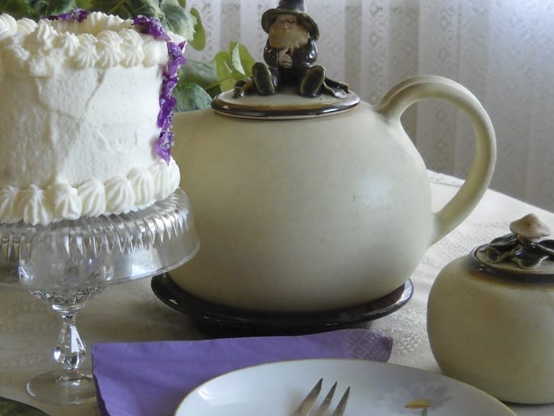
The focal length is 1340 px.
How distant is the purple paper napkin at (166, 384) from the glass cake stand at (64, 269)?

About 8.6 cm

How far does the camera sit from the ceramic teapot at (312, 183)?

About 81.7 cm

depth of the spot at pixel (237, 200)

About 82.2 cm

